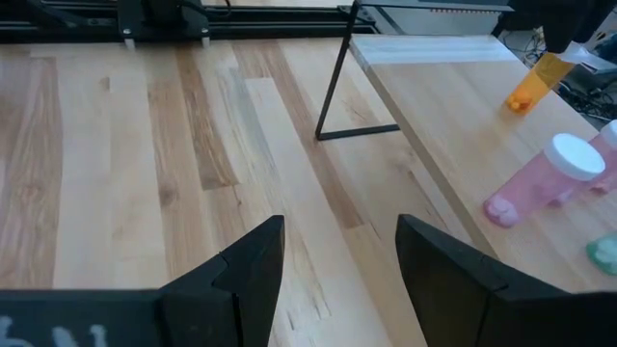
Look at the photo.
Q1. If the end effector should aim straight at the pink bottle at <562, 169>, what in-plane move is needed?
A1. Right by 11.5 centimetres, up by 0.4 centimetres

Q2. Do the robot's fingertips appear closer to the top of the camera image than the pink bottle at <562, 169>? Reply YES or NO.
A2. NO

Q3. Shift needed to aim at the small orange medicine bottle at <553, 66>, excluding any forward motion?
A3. Right by 18.0 centimetres, up by 5.0 centimetres

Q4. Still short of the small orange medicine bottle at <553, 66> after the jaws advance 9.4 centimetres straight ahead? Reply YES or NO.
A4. YES

